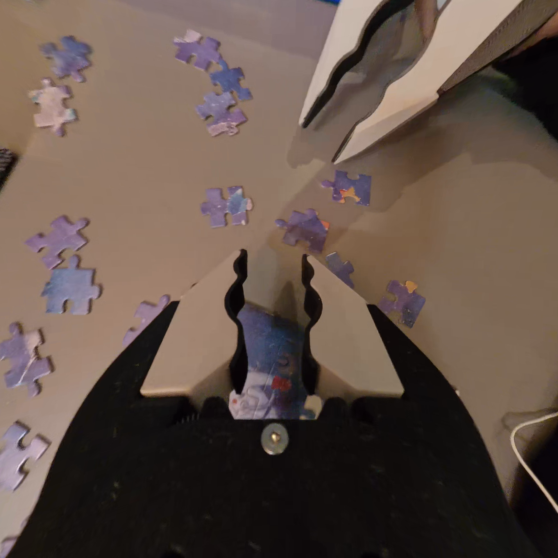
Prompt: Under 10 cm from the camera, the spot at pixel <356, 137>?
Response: no

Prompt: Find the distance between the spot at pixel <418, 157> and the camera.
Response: Close to 20.1 cm.

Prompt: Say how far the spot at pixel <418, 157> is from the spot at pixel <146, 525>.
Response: Roughly 26.0 cm.

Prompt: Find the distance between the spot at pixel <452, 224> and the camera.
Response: Somewhere near 19.6 cm.

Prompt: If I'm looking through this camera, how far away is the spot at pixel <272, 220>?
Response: About 18.4 cm.

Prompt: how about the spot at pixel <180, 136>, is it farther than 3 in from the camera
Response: yes

